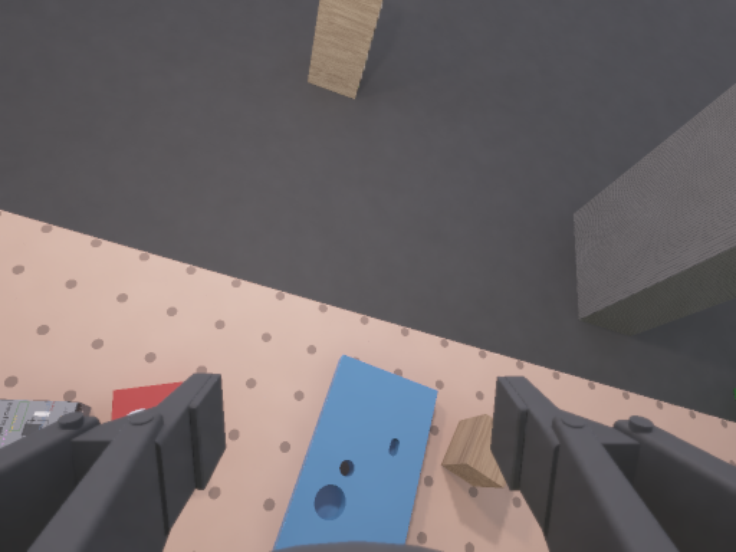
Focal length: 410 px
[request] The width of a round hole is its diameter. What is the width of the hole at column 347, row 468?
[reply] 0.014 m
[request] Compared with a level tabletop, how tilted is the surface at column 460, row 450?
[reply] 90 degrees
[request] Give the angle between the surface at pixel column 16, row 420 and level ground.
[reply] 0 degrees
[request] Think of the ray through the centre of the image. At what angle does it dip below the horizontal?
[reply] 61 degrees
